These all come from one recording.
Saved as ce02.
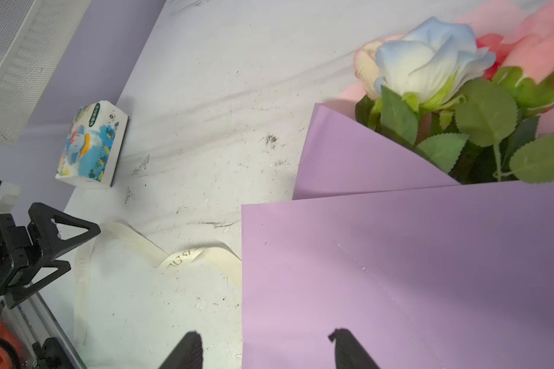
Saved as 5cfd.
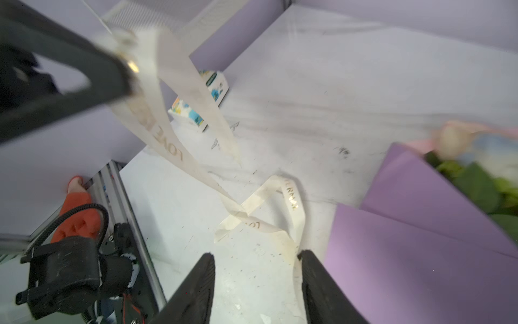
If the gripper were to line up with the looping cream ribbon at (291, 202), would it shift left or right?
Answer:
Right
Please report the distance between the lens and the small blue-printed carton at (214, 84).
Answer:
44.2 centimetres
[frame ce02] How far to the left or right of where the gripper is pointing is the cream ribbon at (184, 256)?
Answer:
Left: 10.8 centimetres
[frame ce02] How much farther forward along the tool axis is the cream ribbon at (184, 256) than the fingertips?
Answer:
21.4 centimetres
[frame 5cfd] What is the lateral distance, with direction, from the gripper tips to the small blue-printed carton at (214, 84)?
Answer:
Left: 9.4 centimetres
